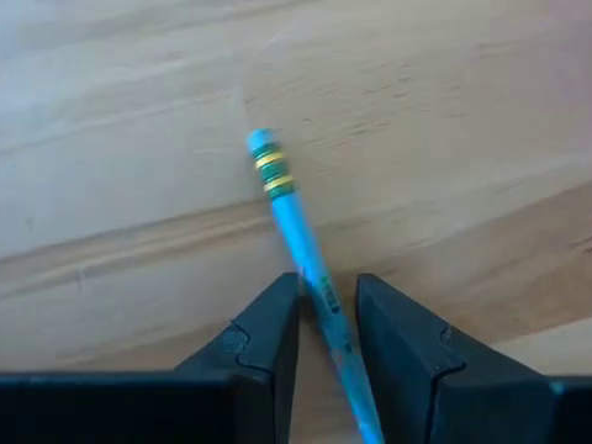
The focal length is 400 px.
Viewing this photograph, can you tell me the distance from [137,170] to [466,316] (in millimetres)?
98

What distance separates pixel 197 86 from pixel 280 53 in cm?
2.5

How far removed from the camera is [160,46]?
0.108m

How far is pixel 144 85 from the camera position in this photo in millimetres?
108

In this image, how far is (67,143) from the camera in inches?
4.14

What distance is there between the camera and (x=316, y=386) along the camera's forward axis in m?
0.106

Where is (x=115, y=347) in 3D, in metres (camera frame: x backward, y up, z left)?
(-0.103, -0.033, 0.047)

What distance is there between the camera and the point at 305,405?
4.16 inches

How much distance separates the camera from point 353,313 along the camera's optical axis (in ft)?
0.355

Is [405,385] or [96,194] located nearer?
[405,385]

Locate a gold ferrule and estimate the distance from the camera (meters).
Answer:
(278, 183), 0.104 meters

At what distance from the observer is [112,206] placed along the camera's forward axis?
105 millimetres

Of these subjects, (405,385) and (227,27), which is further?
(227,27)

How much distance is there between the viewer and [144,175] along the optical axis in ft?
0.348

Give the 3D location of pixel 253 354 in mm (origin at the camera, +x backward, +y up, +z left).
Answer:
(-64, -21, 7)

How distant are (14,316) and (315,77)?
10.2 cm

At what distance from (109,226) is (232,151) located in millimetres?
38
